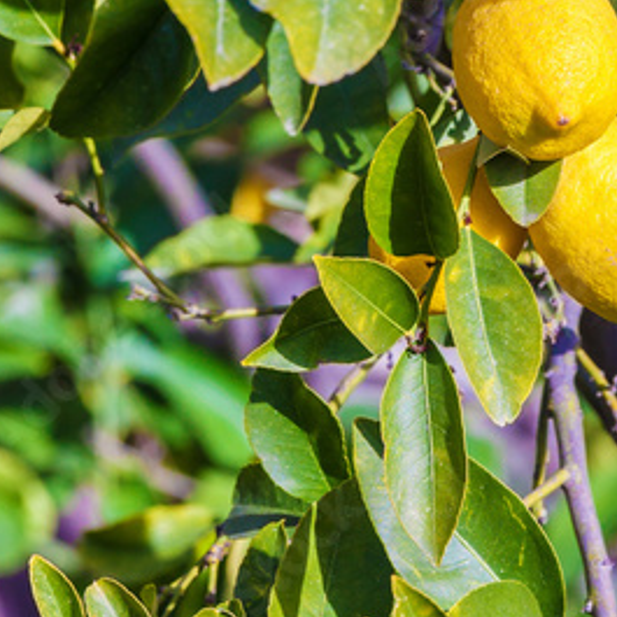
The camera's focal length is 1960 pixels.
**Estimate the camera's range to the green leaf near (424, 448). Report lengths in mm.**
Depth: 670 millimeters.

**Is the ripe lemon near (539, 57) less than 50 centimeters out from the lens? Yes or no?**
No.

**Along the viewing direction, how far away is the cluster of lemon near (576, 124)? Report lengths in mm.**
That's 679 millimeters.

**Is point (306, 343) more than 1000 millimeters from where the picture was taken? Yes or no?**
No.

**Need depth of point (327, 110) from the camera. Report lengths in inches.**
32.5 inches, roughly.

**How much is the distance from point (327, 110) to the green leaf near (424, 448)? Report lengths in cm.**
I'd say 20.1 centimeters.

